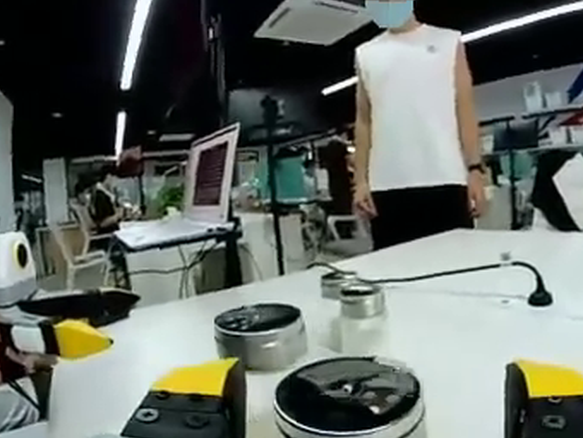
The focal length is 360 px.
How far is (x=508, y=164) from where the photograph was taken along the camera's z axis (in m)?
3.398

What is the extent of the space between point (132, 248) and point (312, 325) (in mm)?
447

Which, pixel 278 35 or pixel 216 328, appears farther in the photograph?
pixel 278 35

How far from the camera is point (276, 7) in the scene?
8.982 feet

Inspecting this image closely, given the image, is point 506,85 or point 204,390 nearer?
point 204,390

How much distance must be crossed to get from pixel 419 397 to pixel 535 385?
0.041 m

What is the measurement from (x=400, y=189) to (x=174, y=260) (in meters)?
1.170

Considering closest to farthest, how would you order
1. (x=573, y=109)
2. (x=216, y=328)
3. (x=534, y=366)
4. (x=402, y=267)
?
(x=534, y=366) < (x=216, y=328) < (x=402, y=267) < (x=573, y=109)

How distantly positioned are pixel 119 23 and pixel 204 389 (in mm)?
3985

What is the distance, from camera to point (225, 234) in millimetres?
851

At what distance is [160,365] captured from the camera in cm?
41.2

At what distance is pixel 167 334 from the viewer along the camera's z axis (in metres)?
0.520

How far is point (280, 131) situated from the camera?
7.143 feet

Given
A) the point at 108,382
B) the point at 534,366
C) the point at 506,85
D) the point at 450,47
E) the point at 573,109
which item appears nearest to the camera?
the point at 534,366

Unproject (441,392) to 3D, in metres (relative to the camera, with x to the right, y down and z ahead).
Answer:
(0.128, 0.162, 0.283)

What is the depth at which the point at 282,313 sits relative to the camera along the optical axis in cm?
21.5

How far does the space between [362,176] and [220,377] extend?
139.0 cm

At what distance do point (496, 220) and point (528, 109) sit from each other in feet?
6.513

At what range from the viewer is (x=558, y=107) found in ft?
12.526

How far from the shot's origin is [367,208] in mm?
1378

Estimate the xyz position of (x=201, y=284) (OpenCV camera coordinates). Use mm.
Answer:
(-532, 373, 2040)

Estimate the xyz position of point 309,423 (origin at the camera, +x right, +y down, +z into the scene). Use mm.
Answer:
(2, 65, 102)

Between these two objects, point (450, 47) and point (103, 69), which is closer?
point (450, 47)
